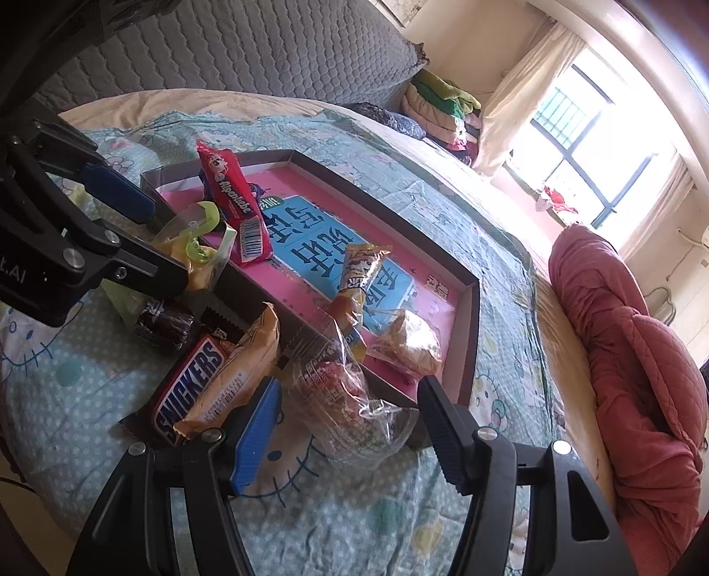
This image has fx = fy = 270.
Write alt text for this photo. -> Robot grippers reach over wrapped snacks in and around a pink-lined box on a bed by a bright window.
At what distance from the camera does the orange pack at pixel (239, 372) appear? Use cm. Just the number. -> 11.0
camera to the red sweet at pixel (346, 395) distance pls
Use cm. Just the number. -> 11.3
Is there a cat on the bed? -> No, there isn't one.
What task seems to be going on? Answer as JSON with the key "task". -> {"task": "moving wrapped snacks into or out of a box"}
